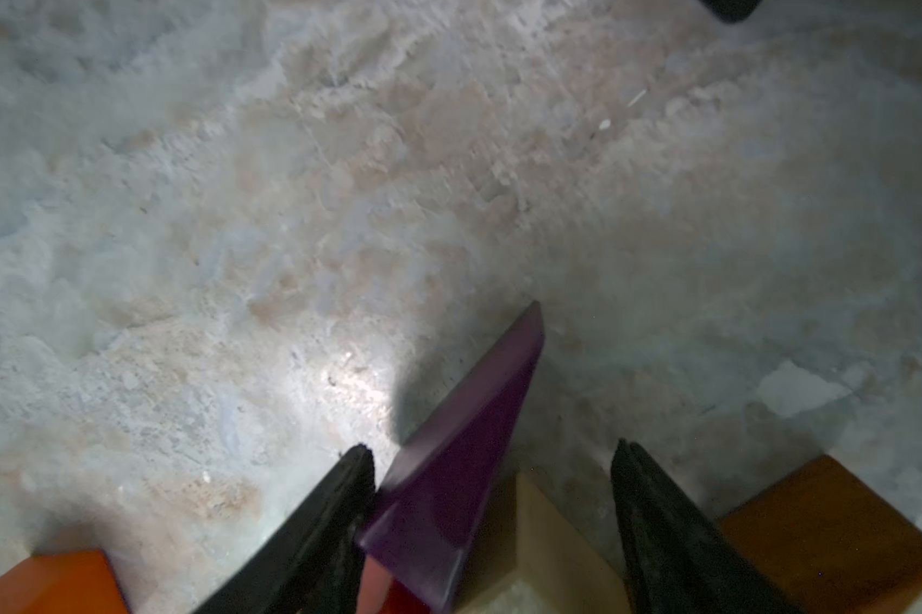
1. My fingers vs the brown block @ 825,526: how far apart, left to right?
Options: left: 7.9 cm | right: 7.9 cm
right: 7.9 cm
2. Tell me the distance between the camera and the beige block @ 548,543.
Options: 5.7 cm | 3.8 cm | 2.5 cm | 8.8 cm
8.8 cm
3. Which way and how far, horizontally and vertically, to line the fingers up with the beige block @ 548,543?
right: 1.4 cm / down: 0.3 cm
